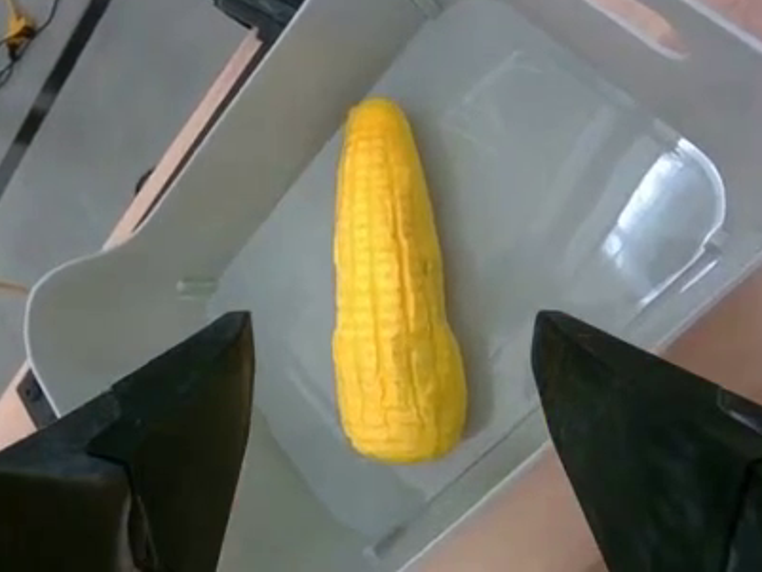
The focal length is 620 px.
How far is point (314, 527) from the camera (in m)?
0.23
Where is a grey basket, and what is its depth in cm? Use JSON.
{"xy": [616, 97], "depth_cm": 19.8}
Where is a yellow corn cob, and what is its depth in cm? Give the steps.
Position in the image: (392, 276)
Edge pixels: (376, 97), (408, 462)
Size in the image = √((408 - 376)² + (462 - 97)²) = 366 px
Actual size ≈ 12.3 cm
Distance = focal length · actual size / size in the image = 620 · 12.3 / 366 = 20.8 cm
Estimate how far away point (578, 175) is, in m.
0.20
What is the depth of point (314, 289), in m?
0.25
